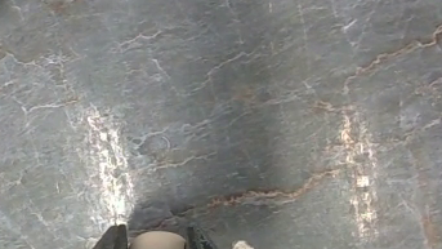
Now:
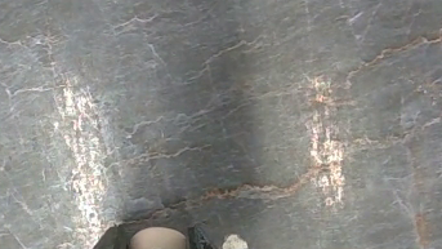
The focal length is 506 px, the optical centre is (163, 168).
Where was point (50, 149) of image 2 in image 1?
[64, 161]
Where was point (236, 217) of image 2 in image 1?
[243, 223]
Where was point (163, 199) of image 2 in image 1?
[171, 207]
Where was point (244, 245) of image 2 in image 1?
out of view
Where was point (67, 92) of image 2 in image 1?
[78, 107]
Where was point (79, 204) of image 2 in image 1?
[91, 214]
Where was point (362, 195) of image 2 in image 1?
[367, 198]
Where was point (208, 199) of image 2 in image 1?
[214, 206]
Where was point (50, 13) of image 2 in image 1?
[62, 34]
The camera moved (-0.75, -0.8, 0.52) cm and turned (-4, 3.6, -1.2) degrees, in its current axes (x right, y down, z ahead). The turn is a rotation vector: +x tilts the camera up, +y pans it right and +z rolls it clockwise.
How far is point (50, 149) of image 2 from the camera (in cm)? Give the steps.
In image 1: (64, 161)
Lens distortion: small
With the camera's turn undone = (64, 161) rotated by (4, -3.6, 1.2) degrees = (31, 123)
Shift in y = 123 − 149 = -26 px
Pixels from centre = 123 − 168 = -45 px
Depth = (focal length × move down − pixels from centre × move ahead) / shift = (506 × (-0.8) − (-45) × 0.52) / (-26) = (-404.8 − (-23.4)) / (-26) = -381.4 / (-26) = 14.7 cm
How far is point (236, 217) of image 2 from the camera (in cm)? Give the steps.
In image 1: (243, 223)
Lens distortion: small
With the camera's turn undone = (243, 223) rotated by (4, -3.6, 1.2) degrees = (210, 188)
Shift in y = 188 − 217 = -29 px
Pixels from centre = 188 − 168 = 20 px
Depth = (focal length × move down − pixels from centre × move ahead) / shift = (506 × (-0.8) − 20 × 0.52) / (-29) = (-404.8 − 10.4) / (-29) = -415.2 / (-29) = 14.3 cm
